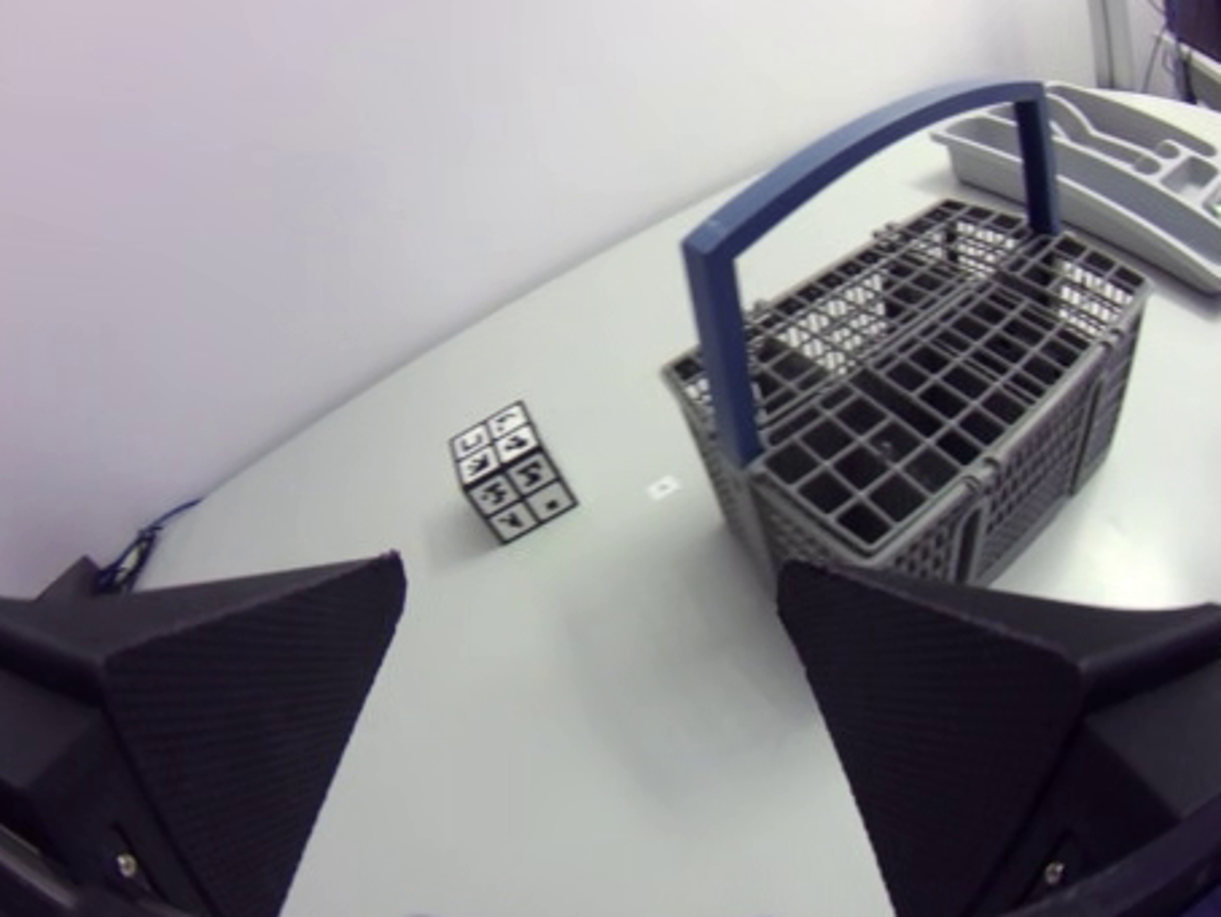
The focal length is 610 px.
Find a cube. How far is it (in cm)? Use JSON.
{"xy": [504, 466], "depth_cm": 37.9}
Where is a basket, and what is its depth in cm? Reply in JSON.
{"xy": [904, 396], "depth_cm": 21.4}
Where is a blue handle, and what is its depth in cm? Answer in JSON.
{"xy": [781, 192], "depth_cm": 17.6}
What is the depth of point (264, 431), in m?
0.67
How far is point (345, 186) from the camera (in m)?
0.57
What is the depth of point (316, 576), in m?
0.08
